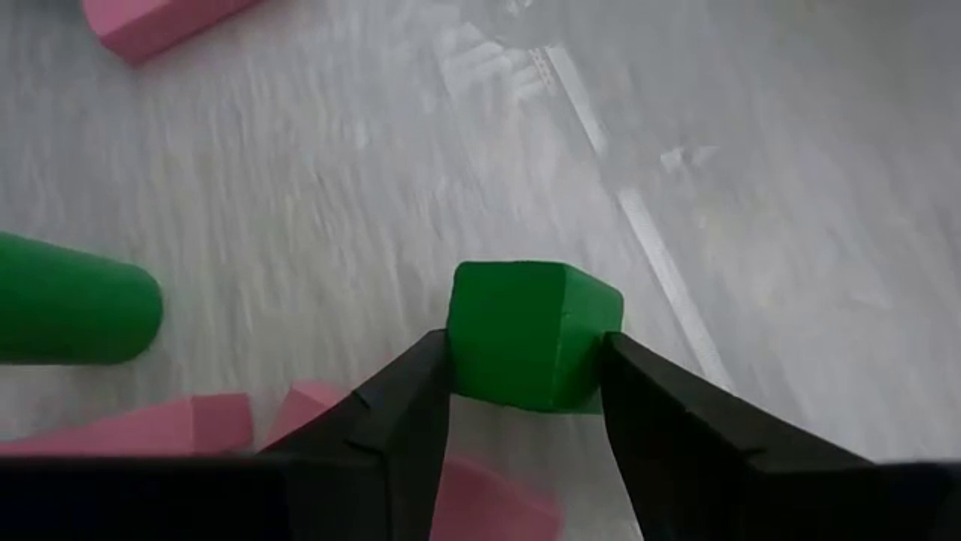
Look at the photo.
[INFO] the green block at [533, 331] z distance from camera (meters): 0.09
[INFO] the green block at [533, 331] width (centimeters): 3
